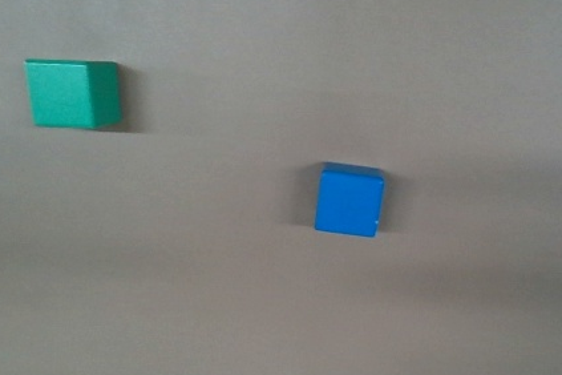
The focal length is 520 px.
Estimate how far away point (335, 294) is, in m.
0.485
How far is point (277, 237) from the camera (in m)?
0.469
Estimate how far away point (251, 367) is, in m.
0.515
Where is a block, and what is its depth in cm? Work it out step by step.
Location: (72, 92)
Edge pixels: (72, 126), (74, 60)
Apparent size = sqrt((74 - 72)**2 + (126 - 60)**2) = 66 px
Physical size ~ 4.9 cm
Distance from the camera = focal length * physical size / apparent size = 520 * 4.9 / 66 = 38.6 cm
